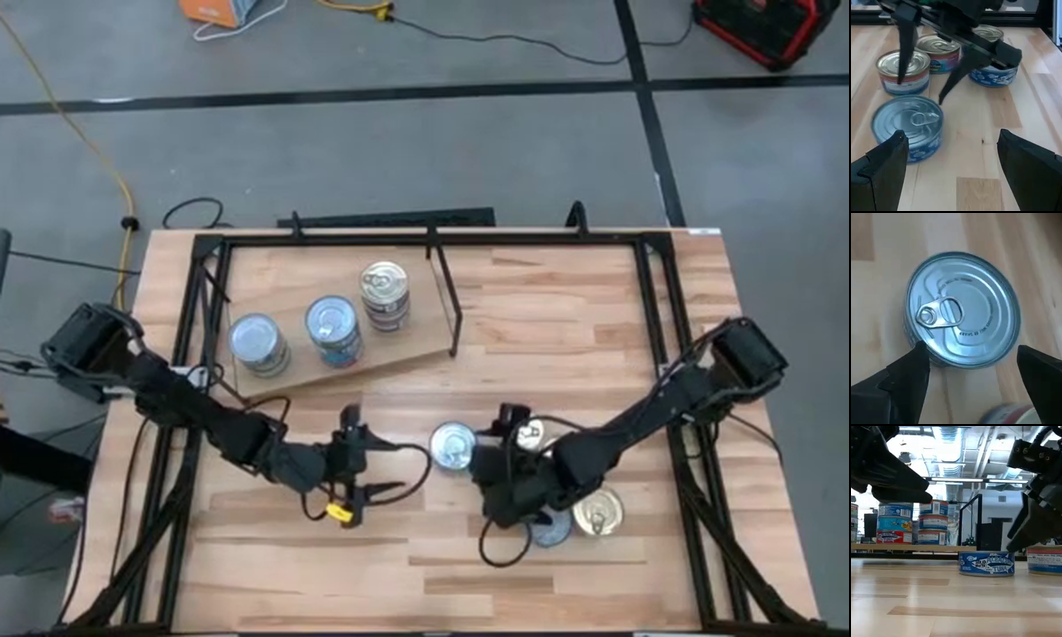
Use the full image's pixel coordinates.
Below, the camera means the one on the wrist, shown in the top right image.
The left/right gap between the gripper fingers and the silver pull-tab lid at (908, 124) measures 1.6 in left.
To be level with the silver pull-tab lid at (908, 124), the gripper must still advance 4.0 in.
